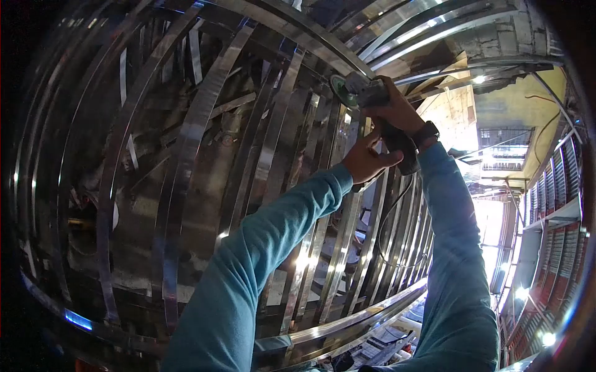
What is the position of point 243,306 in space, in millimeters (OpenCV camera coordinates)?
(-66, 135, 178)

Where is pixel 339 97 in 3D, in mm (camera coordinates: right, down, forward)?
(79, -192, 370)

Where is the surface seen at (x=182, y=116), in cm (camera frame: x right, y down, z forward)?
(-69.2, -41.4, 89.9)

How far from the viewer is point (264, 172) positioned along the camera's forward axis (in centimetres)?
32.8

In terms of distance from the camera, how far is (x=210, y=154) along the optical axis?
3.394ft

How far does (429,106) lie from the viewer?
1550mm

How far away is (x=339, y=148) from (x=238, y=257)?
38.2 centimetres

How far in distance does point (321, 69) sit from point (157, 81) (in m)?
0.969

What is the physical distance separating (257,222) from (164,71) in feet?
3.709

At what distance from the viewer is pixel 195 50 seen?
0.705m

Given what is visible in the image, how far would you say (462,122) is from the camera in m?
1.752

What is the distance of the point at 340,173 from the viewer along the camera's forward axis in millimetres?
323

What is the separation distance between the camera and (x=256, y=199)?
316mm

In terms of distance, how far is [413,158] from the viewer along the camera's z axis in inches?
14.07

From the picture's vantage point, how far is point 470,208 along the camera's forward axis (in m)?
0.239

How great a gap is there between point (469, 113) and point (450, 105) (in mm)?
556
